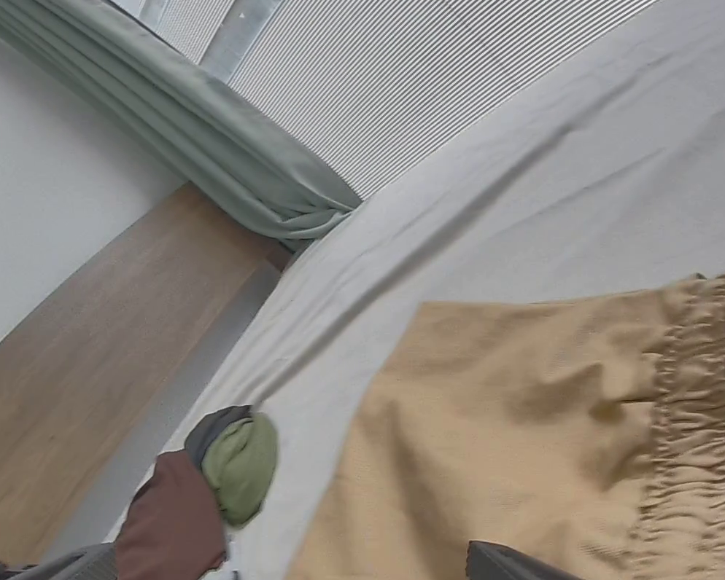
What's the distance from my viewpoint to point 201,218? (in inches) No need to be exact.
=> 47
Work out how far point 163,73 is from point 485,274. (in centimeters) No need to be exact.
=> 119
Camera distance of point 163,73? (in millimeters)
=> 1026
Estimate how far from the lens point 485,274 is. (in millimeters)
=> 366
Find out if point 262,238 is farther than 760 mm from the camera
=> yes
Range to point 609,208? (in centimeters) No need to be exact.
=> 30
